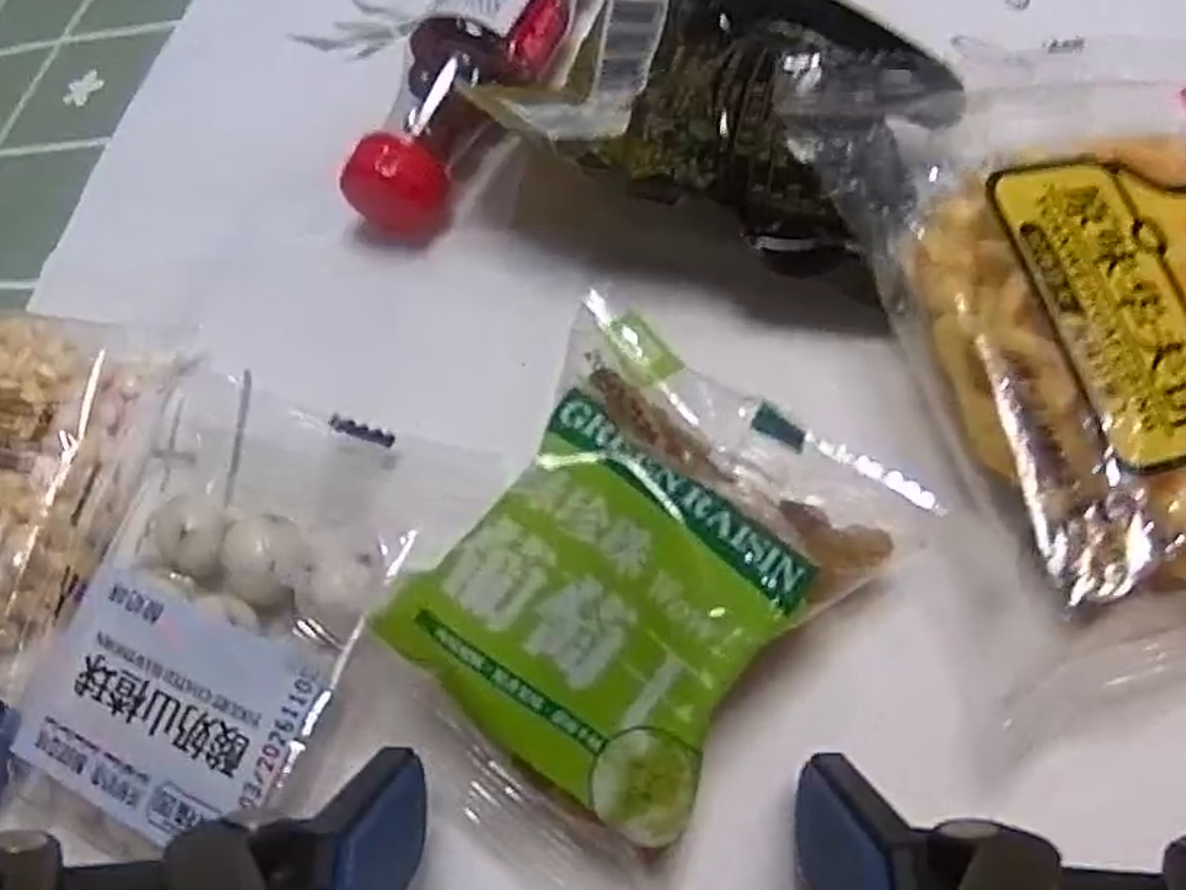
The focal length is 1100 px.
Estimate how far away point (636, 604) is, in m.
0.148
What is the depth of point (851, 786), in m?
0.124
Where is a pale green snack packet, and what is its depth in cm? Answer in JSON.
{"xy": [675, 523], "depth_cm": 14.9}
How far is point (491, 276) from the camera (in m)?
0.213
